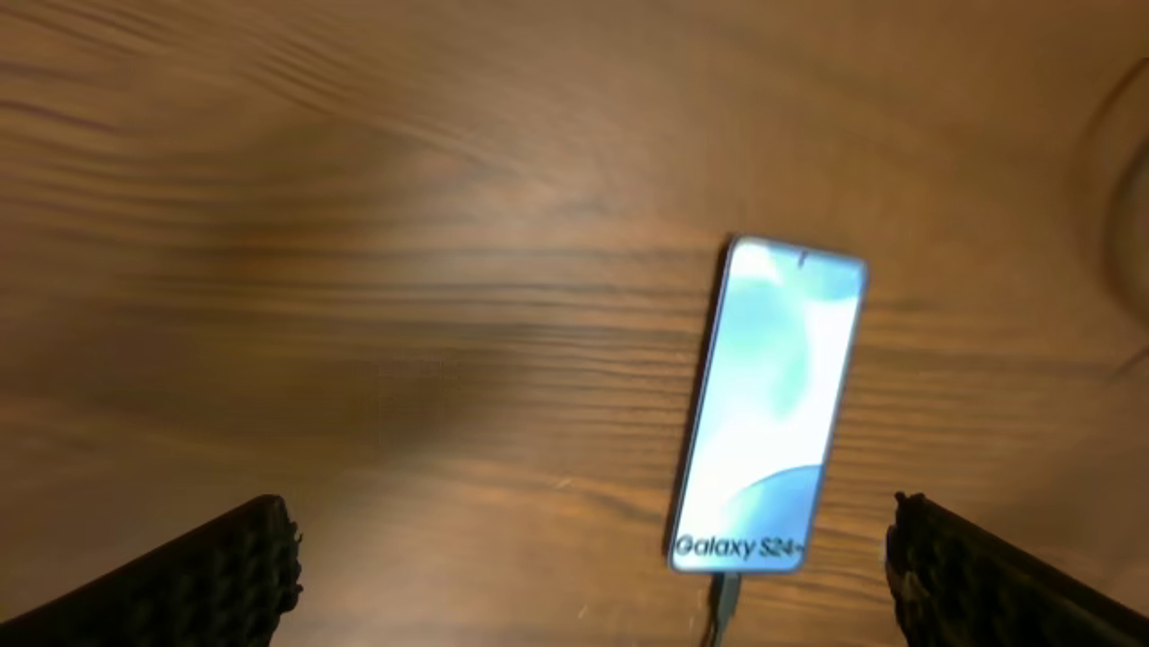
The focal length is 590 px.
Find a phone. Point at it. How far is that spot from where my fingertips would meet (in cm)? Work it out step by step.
Where the fingertips would meet: pixel (569, 531), depth ≈ 9.5 cm
Phone: pixel (792, 288), depth ≈ 26.5 cm
Forward = object depth − fingertip depth = 26.5 − 9.5 = 17.0 cm
Right of the fingertips ≈ 10.0 cm
Down from the fingertips ≈ -5.0 cm
Distance = √(forward² + right² + down²) = √(17.0² + 10.0² + (-5.0)²) = 20.3 cm
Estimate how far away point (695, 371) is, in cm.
26.8
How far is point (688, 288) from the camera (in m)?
0.260
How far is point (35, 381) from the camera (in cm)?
19.7
